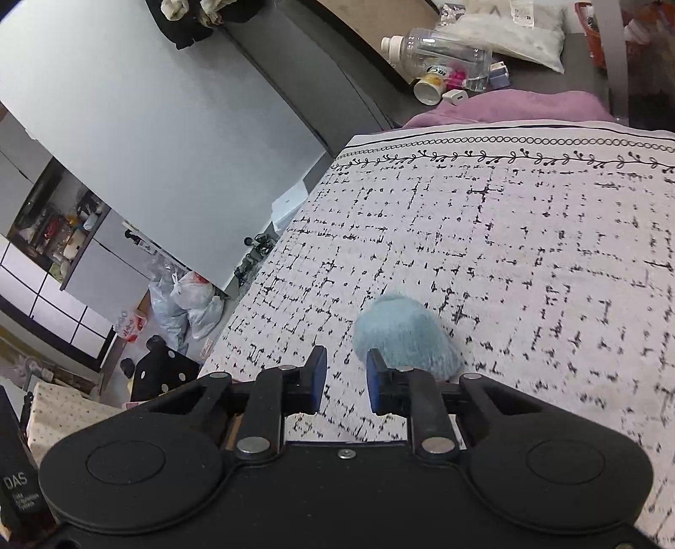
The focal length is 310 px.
| distance camera to the point at (388, 322) | 9.6 inches |
| depth to the bedspread located at (506, 254) | 11.1 inches |
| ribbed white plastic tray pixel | no ribbed white plastic tray visible |
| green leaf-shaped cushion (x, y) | not in frame |
